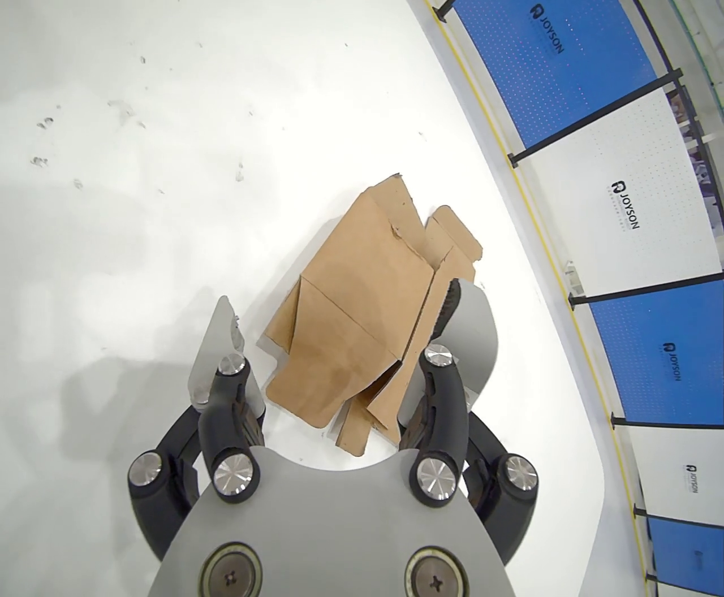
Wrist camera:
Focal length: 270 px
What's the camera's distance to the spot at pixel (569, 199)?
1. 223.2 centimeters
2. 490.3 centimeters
1.
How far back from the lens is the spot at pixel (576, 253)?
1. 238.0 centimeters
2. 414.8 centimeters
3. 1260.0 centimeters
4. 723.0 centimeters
1.
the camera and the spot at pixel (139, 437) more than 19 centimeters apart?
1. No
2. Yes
1.
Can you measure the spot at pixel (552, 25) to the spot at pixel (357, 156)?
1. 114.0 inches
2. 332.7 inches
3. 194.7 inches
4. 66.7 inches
1.
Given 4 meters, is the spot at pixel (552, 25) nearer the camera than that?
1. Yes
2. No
1.
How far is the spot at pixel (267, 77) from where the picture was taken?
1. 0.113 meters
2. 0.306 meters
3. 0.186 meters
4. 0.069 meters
3.
